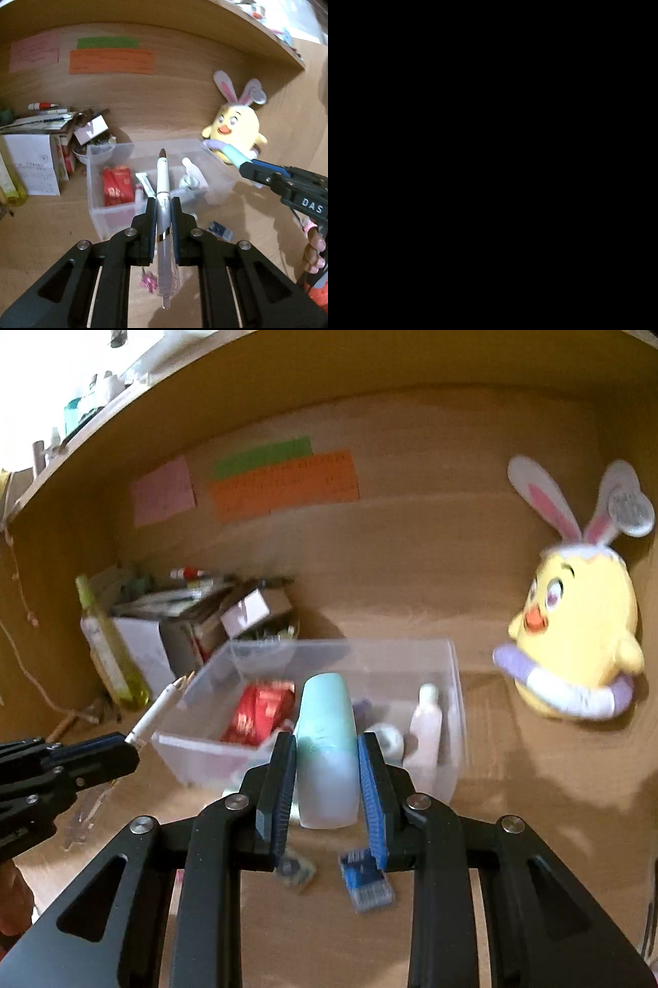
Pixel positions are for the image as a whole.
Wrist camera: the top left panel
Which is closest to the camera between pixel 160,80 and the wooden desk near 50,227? The wooden desk near 50,227.
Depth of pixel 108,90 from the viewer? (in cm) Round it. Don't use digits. Thirty-three centimetres.
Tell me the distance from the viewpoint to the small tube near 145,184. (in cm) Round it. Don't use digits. Thirty-one centimetres.
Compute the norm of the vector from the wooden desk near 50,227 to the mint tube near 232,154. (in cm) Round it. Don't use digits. Thirty-one centimetres.
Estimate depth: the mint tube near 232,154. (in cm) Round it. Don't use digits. Eighteen centimetres.
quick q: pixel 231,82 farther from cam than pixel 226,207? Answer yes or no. Yes.
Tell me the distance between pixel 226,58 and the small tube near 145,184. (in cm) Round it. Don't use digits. Forty-three centimetres.
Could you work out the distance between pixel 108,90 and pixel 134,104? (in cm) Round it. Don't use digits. Eight centimetres.
